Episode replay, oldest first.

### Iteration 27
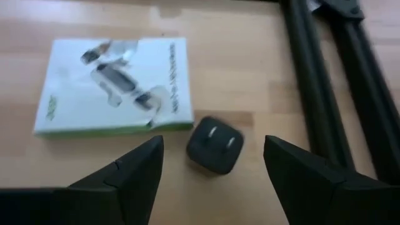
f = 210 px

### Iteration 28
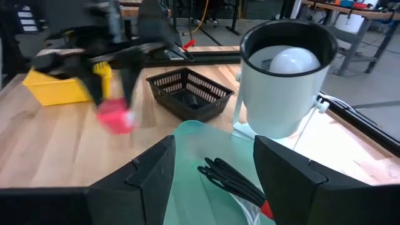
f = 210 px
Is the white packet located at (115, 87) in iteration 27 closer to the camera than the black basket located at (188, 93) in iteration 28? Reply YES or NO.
YES.
